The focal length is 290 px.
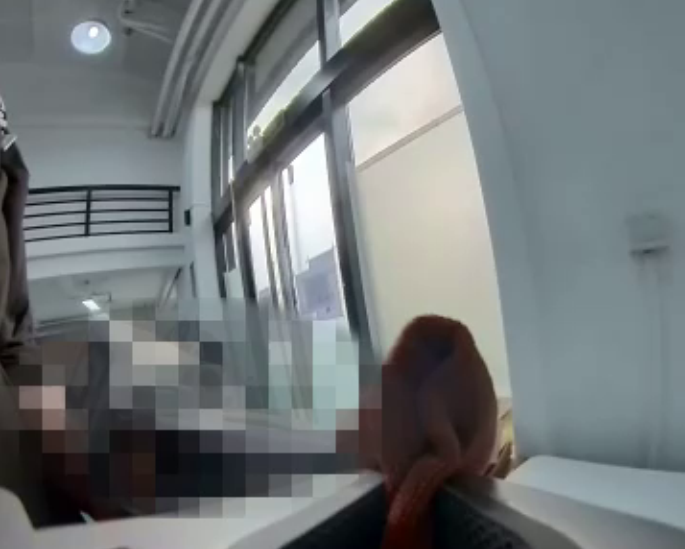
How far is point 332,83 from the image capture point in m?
1.69

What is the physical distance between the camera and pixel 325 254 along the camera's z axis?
1.85 meters

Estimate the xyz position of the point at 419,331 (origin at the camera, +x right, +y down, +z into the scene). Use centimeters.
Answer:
(2.8, 2.1, 10.3)

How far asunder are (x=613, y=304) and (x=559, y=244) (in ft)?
0.60

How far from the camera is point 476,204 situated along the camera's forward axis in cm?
105.6

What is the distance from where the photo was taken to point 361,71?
156.1cm

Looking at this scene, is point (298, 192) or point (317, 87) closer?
point (317, 87)

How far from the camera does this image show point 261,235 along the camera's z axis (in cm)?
265.9

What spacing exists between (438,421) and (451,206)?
1.19m

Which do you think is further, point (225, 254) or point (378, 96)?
point (225, 254)

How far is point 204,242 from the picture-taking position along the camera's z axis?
3.92 metres

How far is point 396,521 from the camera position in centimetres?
7.4

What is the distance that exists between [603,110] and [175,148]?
613.6cm

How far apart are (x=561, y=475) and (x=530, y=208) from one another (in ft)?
2.04

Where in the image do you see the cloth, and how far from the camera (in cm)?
(428, 417), 9.0 cm

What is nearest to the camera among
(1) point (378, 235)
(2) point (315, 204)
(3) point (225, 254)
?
(1) point (378, 235)

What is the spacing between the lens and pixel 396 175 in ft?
4.66

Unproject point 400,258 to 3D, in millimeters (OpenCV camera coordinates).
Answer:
(275, -83, 1391)
